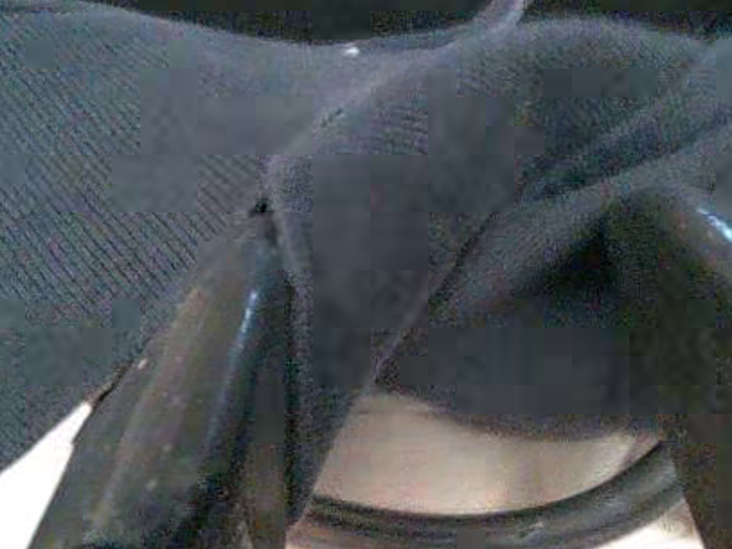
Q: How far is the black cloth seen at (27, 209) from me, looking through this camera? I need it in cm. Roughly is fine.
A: It's 10 cm away.
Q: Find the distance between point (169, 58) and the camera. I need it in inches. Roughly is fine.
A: About 5 in from the camera.
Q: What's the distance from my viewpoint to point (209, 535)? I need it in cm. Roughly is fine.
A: Roughly 6 cm.
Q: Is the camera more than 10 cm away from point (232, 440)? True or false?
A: false
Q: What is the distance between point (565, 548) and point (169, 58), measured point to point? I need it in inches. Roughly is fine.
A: About 5 in apart.
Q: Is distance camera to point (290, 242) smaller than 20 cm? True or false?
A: true
